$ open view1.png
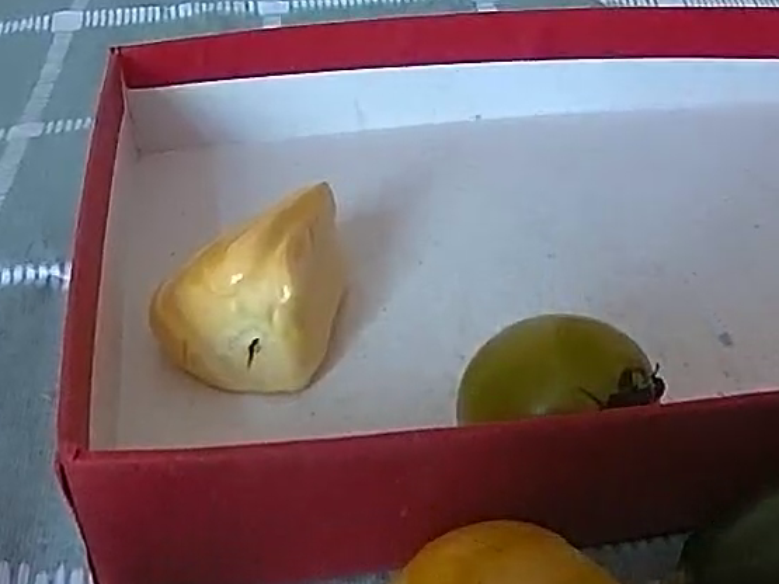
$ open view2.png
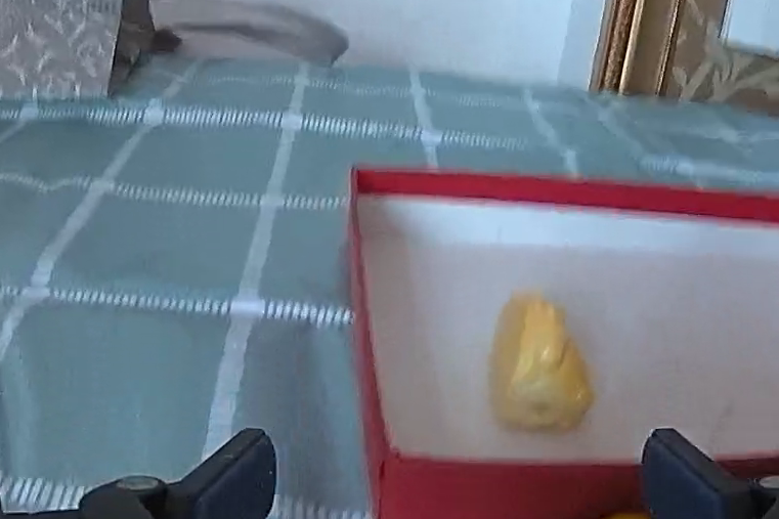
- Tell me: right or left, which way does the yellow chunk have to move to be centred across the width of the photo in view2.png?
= left
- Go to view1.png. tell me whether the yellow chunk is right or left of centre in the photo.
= left
